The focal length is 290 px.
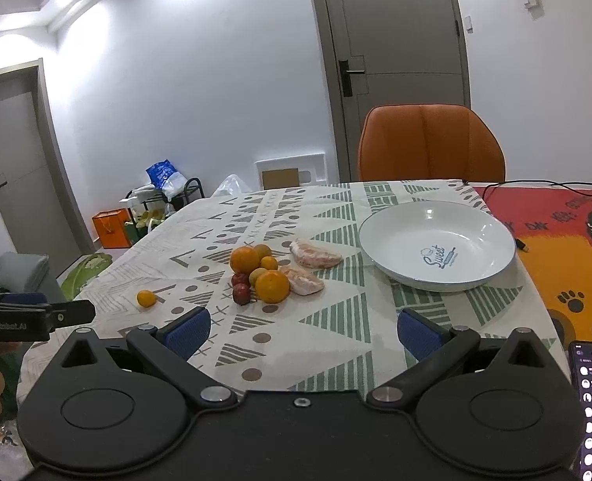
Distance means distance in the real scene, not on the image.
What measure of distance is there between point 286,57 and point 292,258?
159.8 cm

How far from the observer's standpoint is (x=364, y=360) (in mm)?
242

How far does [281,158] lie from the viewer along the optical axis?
1855 millimetres

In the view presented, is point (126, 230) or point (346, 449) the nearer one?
point (346, 449)

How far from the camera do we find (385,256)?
36.4 cm

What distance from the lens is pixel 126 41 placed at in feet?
5.12

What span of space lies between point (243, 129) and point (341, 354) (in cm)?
180.8

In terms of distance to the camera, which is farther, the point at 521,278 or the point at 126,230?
the point at 126,230

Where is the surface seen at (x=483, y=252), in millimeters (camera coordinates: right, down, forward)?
(244, 16, 325)

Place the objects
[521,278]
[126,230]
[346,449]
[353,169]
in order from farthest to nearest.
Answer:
[126,230] > [353,169] > [521,278] > [346,449]

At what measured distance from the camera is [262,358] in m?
0.26

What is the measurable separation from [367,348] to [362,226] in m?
0.18

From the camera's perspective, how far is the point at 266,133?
179.7 centimetres

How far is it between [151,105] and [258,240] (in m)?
1.96

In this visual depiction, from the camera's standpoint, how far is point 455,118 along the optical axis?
30.08 inches

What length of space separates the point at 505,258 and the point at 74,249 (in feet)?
10.32

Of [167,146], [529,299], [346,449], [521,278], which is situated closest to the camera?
[346,449]

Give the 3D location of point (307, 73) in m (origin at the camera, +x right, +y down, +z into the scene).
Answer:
(0.063, -1.005, 1.566)

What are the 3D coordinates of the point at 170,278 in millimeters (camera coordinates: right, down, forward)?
(-192, 58, 419)

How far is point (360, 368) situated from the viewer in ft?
0.77

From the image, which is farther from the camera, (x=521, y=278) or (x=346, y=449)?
(x=521, y=278)

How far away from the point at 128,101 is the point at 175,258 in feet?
6.79

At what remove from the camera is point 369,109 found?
5.260ft
